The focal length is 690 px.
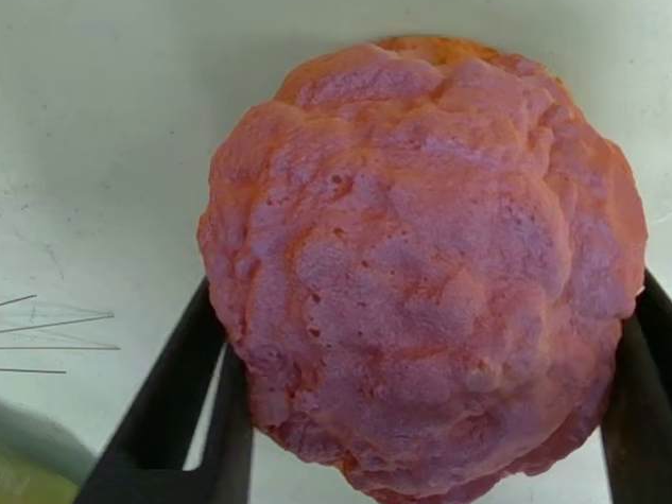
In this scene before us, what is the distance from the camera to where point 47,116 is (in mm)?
134

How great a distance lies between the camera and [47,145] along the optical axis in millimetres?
137

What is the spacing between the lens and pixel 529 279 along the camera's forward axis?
90 millimetres

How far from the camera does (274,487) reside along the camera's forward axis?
0.171 meters

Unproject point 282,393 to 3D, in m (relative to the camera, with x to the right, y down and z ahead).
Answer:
(-0.008, 0.021, 0.101)

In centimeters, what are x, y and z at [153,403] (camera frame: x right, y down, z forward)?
(-2.5, 2.1, 9.3)

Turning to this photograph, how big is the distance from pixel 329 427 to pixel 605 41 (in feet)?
0.259

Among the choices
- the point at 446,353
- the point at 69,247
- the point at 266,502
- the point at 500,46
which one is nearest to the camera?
the point at 446,353

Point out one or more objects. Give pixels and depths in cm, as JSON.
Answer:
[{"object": "pinkish-brown cream-puff bun", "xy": [423, 261], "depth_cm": 8.8}]

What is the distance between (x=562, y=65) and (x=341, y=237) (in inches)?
2.27

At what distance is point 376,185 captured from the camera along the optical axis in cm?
9.0

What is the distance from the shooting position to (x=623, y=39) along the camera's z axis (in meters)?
0.117

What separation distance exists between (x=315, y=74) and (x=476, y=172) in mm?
31

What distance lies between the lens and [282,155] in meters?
0.095

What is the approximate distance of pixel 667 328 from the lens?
3.97 inches

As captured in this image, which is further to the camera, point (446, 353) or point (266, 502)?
point (266, 502)

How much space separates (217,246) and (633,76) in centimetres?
7.7
